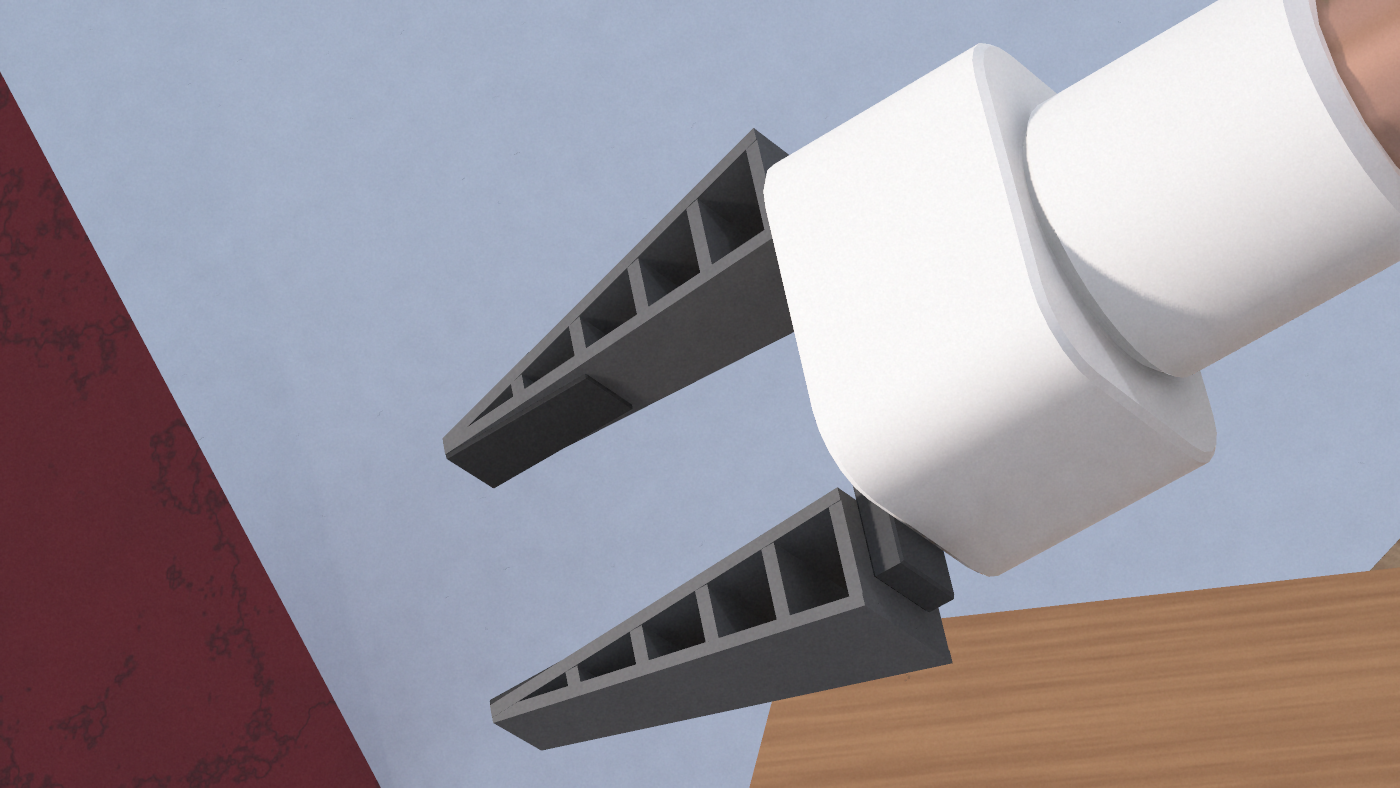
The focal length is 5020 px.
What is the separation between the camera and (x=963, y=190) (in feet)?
2.68

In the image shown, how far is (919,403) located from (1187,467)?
0.05 metres

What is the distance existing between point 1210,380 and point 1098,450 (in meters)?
1.96

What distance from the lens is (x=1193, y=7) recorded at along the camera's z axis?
3.04 m

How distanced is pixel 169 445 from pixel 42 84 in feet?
3.13

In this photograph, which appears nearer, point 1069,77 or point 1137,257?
point 1137,257

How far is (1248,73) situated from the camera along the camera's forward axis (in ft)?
2.61

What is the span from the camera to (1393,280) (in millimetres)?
2775

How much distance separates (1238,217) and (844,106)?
2.29 meters

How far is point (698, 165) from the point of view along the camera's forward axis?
3085 mm

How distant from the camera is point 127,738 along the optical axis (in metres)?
2.55

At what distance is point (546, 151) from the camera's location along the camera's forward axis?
124.13 inches

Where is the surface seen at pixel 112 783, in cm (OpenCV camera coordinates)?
(-29.8, 19.8, 254.8)

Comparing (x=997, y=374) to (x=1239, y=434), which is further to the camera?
(x=1239, y=434)

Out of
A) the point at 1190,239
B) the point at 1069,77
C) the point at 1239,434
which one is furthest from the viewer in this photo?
the point at 1069,77

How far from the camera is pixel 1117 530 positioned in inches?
106.08

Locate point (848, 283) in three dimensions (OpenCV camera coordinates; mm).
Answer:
(24, -18, 823)

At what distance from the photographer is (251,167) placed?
3254 millimetres

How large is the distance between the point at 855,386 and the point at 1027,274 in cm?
3.5

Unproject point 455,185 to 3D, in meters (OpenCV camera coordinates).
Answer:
(-0.154, -0.131, 3.159)

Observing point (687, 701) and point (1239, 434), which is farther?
point (1239, 434)

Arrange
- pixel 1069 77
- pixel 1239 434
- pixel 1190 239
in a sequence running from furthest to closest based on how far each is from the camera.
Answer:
1. pixel 1069 77
2. pixel 1239 434
3. pixel 1190 239
